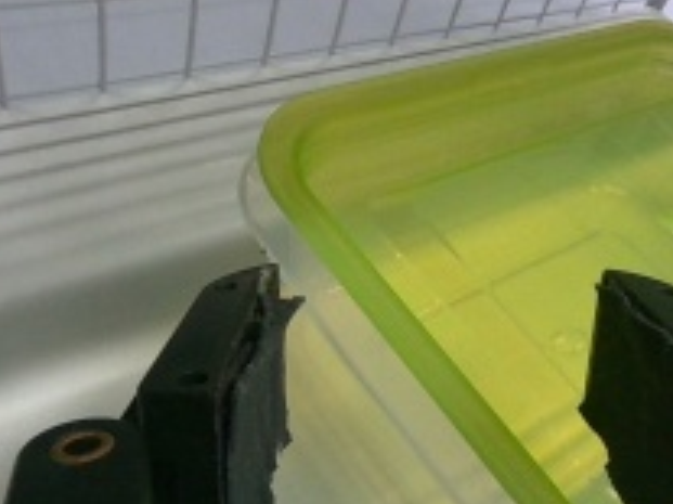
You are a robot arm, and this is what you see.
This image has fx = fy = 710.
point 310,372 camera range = 15.4 centimeters
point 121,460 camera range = 6.4 centimeters
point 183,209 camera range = 17.8 centimeters
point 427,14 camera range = 26.8 centimeters
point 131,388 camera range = 14.3 centimeters
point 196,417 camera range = 7.1 centimeters
